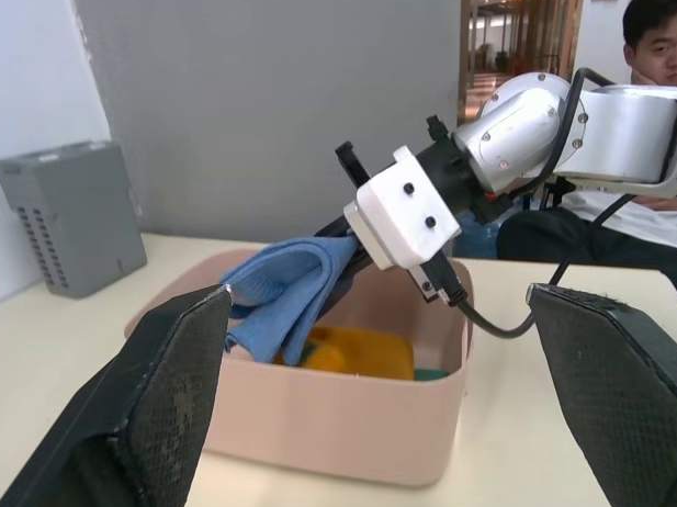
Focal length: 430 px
Distance from camera to the point at <190, 427>: does it exceed 5.8 inches? (Y/N)
=> N
Going by depth from the camera, is the person seen at <650, 59> the nearer one relative to the point at <610, 110>? (Y/N)
=> N
In this picture, how far from the camera is the point at <454, 12>? Tell me briefly.
=> 20.1 inches, roughly.
Which has more distance from the camera: the point at <159, 346> or the point at <579, 158>? Tell me briefly.
=> The more distant is the point at <579, 158>.
For this image, determine the depth of the point at <564, 214>. Tell me briefly.
=> It's 39.6 inches away.
Estimate the distance between the camera and the point at <587, 452>. Tell me briefly.
=> Roughly 3.1 inches.
What's the length of the vector from the person seen at <650, 59> to the point at <159, 346>? Tell me briefly.
=> Looks like 48.6 inches.
